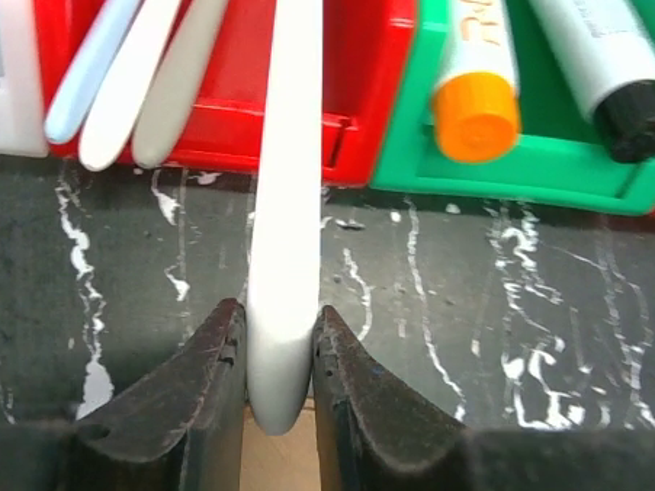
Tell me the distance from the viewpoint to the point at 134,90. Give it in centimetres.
20.5 centimetres
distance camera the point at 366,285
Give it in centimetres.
26.7 centimetres
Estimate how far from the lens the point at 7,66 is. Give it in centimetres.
19.5 centimetres
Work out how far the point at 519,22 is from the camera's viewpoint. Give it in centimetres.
29.3 centimetres
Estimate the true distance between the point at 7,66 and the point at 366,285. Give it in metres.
0.158 metres
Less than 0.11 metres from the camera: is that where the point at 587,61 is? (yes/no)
no
